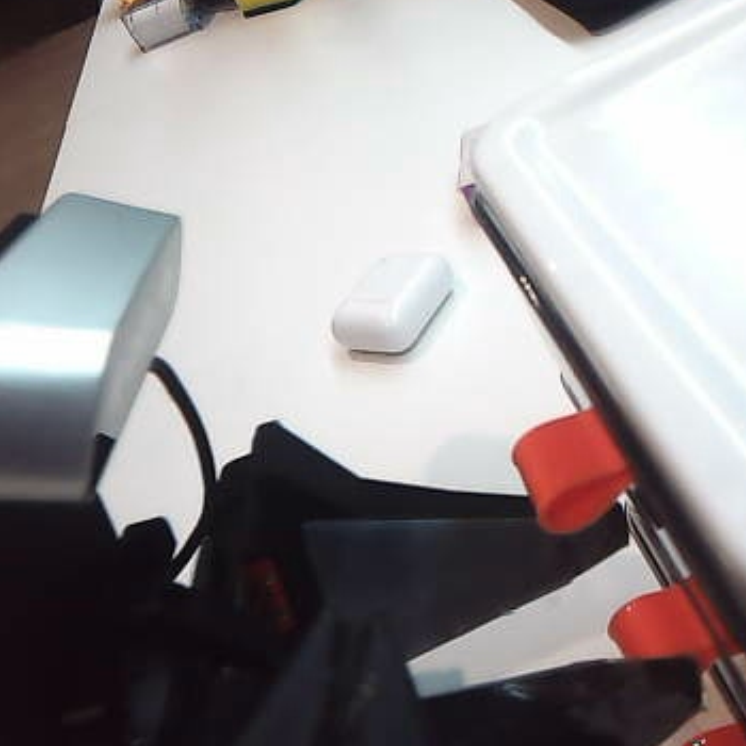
Q1. Looking at this frame, how far are the fingertips from the red tab handle @ (572, 465), in centimetres?
A1. 5.6

